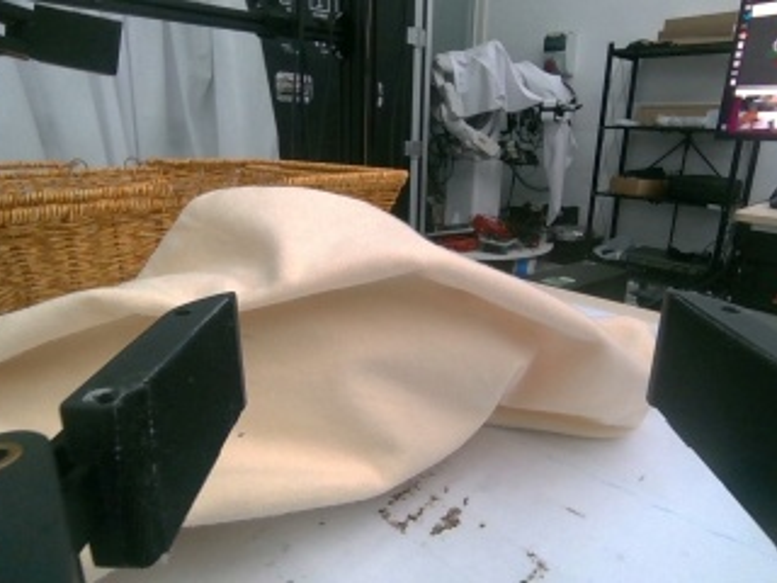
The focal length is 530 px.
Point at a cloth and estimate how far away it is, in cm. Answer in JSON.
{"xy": [409, 346], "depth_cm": 19.2}
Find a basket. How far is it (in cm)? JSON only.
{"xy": [37, 229], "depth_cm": 32.5}
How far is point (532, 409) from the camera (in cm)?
22.8
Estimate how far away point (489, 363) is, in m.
0.204
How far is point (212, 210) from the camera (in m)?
0.176
